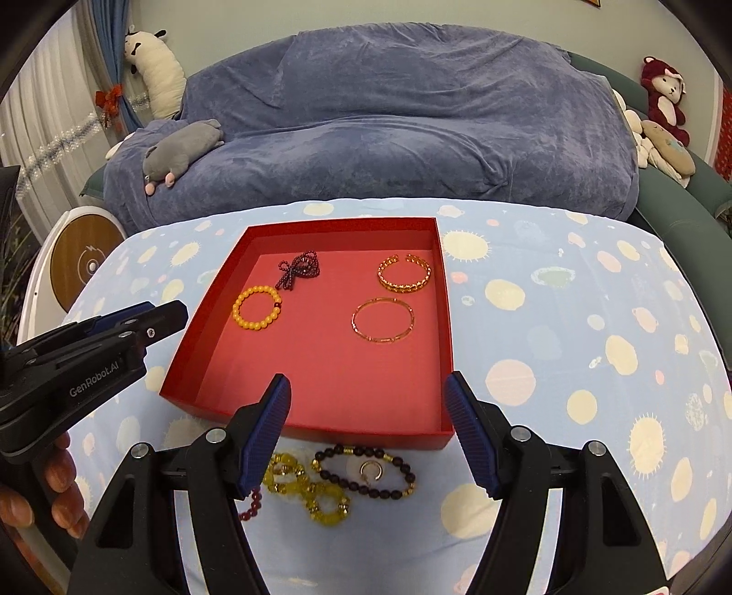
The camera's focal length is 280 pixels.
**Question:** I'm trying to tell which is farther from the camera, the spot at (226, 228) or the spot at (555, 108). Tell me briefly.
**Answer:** The spot at (555, 108), by depth.

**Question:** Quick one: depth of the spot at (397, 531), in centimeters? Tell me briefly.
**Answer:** 15.7 centimeters or so.

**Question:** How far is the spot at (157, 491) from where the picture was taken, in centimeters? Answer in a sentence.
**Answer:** The depth is 5.1 centimeters.

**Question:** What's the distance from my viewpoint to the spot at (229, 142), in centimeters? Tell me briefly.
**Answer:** Maybe 109.6 centimeters.

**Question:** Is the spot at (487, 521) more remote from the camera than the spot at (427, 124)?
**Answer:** No.

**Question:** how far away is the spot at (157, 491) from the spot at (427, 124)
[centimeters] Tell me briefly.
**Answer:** Just about 106.9 centimeters.

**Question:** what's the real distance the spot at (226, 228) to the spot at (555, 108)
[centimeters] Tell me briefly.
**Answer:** Somewhere around 123.4 centimeters.

